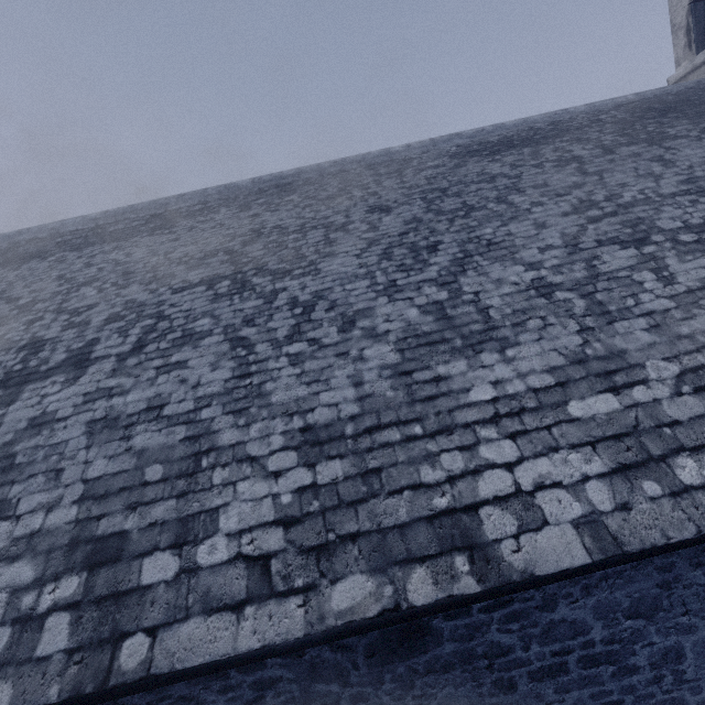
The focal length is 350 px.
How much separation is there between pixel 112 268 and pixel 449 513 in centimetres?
770

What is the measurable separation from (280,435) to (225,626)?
1760 millimetres

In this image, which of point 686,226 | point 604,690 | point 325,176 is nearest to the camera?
point 604,690

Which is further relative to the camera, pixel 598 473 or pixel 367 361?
pixel 367 361

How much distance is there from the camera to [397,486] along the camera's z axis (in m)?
3.56

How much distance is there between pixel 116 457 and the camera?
13.6ft

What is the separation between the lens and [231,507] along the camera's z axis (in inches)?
143

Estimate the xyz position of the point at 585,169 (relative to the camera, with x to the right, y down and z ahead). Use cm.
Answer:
(461, -363, 698)

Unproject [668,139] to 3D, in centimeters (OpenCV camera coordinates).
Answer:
(655, -442, 732)

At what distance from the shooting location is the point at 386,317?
5.07 m

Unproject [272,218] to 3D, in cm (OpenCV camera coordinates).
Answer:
(-172, -288, 760)

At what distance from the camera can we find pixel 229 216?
315 inches

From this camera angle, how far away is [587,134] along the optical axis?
8016mm

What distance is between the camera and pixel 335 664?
3133mm

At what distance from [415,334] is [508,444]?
1814mm

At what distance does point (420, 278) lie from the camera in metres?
5.52

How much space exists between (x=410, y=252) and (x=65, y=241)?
819 centimetres

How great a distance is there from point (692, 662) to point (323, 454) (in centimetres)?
402

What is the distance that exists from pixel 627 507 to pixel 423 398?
82.5 inches

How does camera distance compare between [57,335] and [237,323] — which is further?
[57,335]

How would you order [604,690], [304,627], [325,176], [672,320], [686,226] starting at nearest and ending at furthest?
[304,627] < [604,690] < [672,320] < [686,226] < [325,176]

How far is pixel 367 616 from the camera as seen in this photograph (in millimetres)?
2898

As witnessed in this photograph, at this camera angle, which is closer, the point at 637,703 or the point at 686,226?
the point at 637,703
